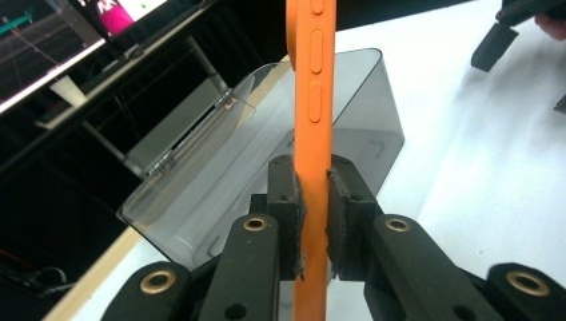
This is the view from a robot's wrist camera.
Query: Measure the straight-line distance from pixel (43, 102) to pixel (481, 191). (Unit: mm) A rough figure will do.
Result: 1592 mm
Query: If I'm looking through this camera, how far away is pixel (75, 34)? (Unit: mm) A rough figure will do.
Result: 1292 mm
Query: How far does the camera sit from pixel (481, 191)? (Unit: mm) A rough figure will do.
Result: 221 mm
